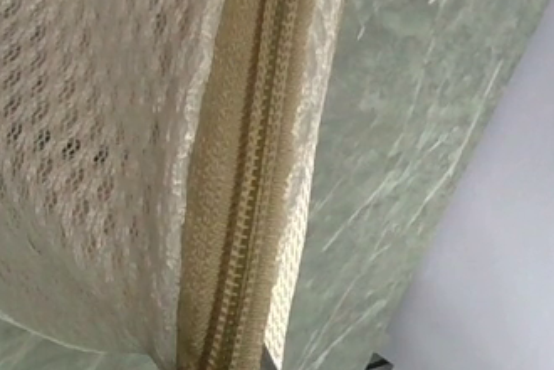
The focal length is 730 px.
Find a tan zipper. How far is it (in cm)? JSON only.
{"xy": [244, 145], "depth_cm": 9.5}
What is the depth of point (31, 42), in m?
0.112
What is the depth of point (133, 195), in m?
0.106
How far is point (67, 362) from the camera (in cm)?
35.6
